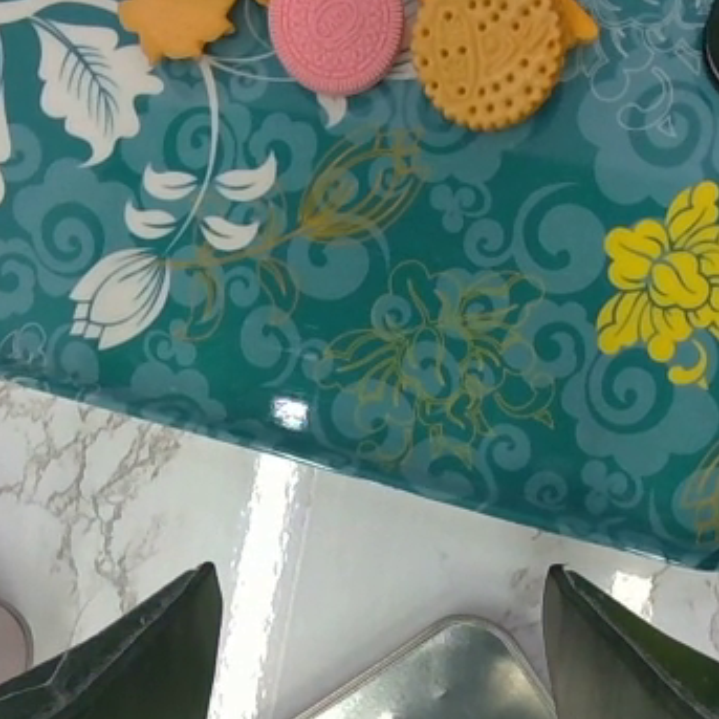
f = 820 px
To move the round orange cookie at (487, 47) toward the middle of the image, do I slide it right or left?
Left
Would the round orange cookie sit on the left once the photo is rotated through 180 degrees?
Yes
